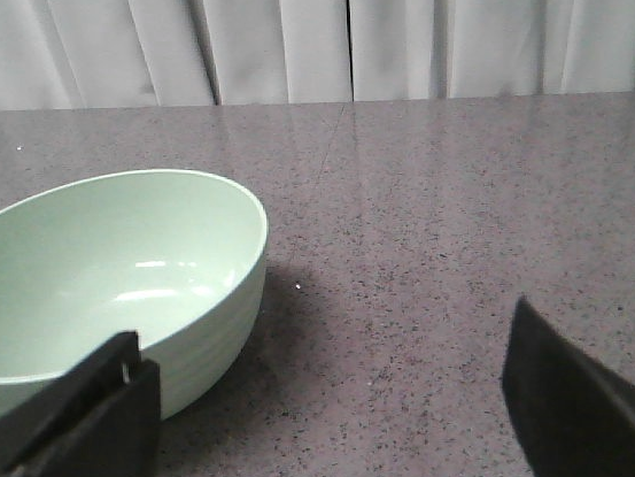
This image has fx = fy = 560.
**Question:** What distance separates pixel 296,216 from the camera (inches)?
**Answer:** 20.5 in

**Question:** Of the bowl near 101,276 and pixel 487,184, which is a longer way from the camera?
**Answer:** Pixel 487,184

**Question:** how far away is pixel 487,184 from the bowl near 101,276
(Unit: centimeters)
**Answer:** 35.2 cm

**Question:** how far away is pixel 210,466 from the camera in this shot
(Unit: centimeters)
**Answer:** 31.2 cm

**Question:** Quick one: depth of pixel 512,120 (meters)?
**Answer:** 0.661 m

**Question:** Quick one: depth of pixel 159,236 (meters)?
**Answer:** 0.418 m

